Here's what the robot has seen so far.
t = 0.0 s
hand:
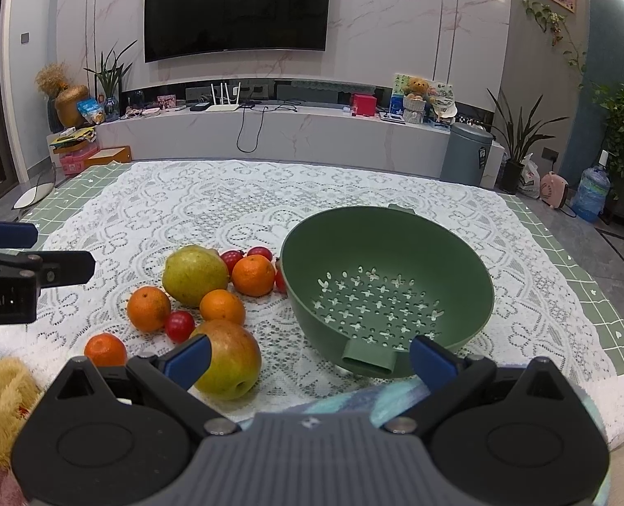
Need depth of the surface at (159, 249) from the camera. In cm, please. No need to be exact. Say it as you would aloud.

Thirty-nine centimetres.

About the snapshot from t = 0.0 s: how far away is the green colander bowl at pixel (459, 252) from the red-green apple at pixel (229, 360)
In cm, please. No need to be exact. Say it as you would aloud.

Twenty-five centimetres.

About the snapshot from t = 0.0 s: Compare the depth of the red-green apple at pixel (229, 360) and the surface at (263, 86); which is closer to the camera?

The red-green apple at pixel (229, 360).

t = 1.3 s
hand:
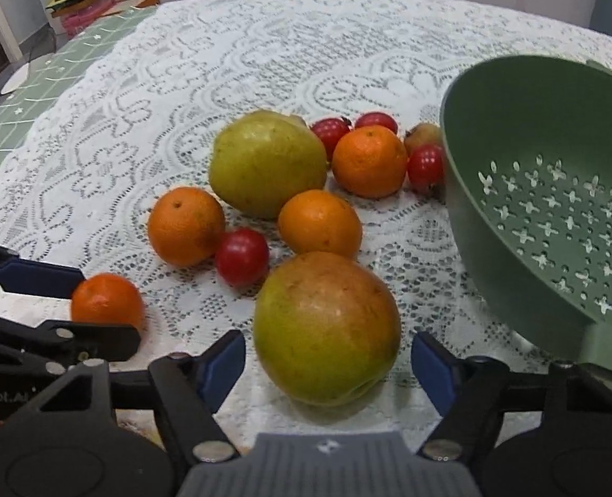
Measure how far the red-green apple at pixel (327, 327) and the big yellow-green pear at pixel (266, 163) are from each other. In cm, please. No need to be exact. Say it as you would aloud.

Eleven centimetres.

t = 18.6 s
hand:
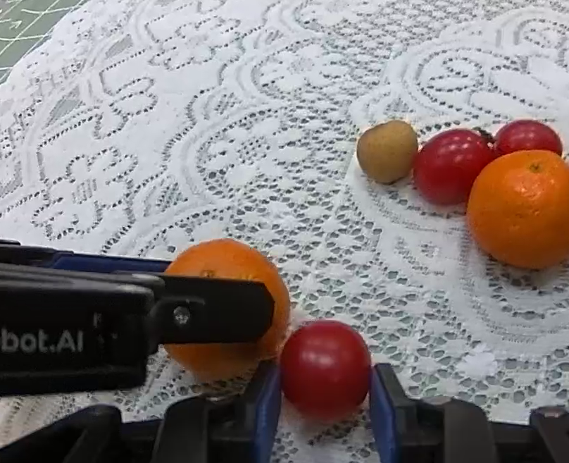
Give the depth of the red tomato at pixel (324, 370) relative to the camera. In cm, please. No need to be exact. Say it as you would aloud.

Fourteen centimetres.

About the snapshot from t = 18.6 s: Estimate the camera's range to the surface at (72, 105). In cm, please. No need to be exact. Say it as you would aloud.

Thirty-three centimetres.

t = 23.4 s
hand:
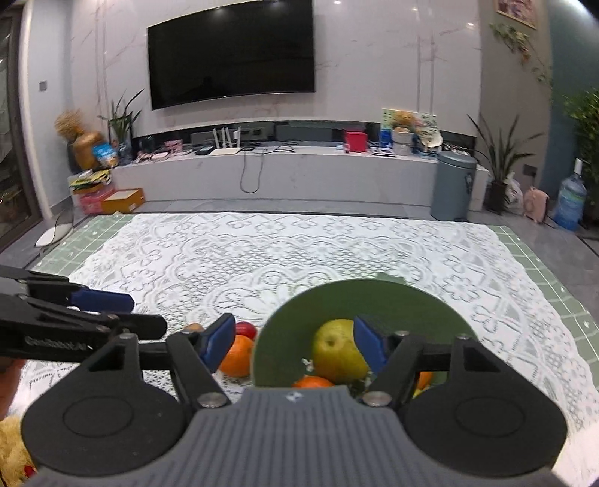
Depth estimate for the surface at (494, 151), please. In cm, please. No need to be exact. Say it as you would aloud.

One hundred fifty-one centimetres.

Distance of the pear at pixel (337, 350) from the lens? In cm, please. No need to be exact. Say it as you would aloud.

Twenty-three centimetres.

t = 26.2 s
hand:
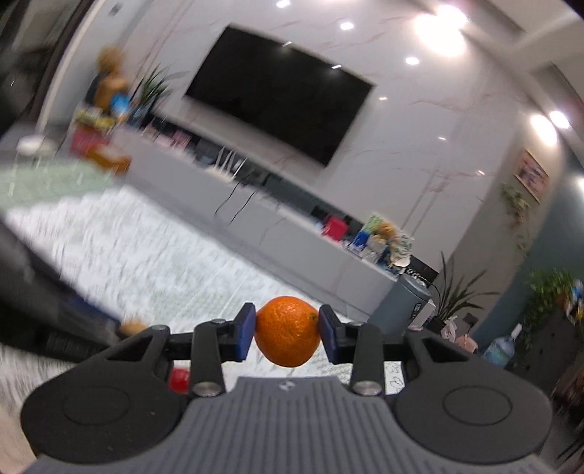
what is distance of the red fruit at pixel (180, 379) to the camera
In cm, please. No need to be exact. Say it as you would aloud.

Twenty-two centimetres.

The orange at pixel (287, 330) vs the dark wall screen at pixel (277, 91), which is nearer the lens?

The orange.

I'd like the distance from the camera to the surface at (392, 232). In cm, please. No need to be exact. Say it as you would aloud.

One hundred eighty-seven centimetres.

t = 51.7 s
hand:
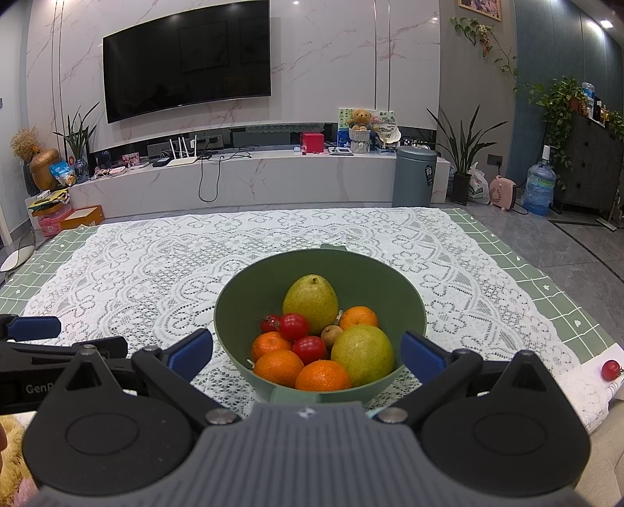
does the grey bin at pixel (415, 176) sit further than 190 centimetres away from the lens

No.

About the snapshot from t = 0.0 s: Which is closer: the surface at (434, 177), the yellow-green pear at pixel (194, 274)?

The yellow-green pear at pixel (194, 274).

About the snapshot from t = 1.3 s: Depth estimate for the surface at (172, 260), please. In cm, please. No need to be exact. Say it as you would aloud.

Twenty-one centimetres.

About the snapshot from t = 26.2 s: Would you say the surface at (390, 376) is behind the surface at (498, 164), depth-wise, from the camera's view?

No.

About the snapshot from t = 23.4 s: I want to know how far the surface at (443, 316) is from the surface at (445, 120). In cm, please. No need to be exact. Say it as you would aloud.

One hundred ninety-three centimetres.

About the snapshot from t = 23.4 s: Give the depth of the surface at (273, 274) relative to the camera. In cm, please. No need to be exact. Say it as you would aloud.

Forty-four centimetres.

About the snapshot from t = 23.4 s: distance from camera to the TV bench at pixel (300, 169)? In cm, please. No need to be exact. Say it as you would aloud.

One hundred seventy centimetres.

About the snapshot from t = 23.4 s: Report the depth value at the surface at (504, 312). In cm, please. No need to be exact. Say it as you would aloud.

Thirty-two centimetres.

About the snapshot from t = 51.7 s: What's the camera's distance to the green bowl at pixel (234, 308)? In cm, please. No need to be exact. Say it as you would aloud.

Twenty-nine centimetres.

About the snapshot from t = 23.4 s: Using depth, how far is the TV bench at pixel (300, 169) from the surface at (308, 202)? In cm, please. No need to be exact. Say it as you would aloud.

Twenty-two centimetres.

